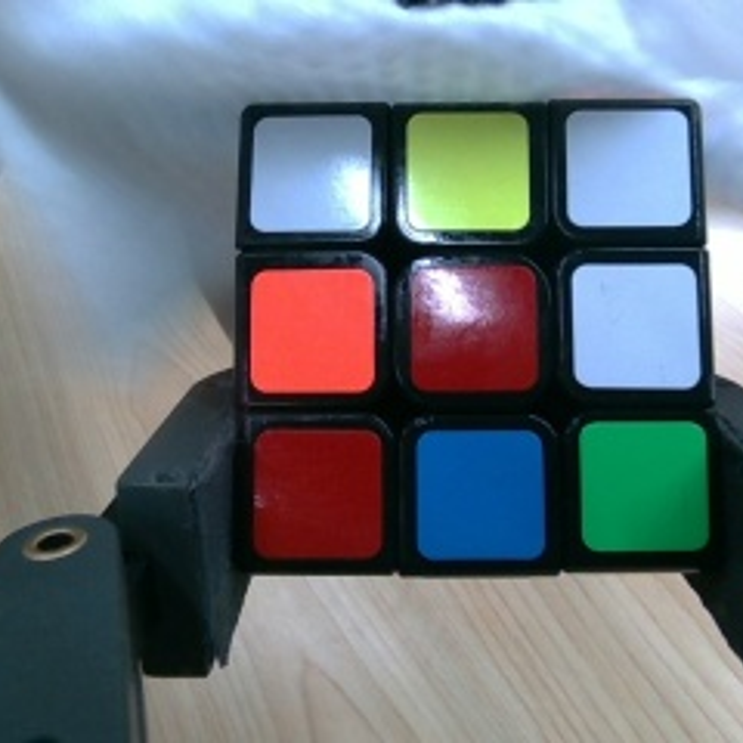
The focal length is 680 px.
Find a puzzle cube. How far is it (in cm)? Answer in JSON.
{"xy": [469, 332], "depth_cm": 8.1}
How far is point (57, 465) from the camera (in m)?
0.19
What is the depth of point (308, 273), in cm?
8.0
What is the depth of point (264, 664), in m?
0.17
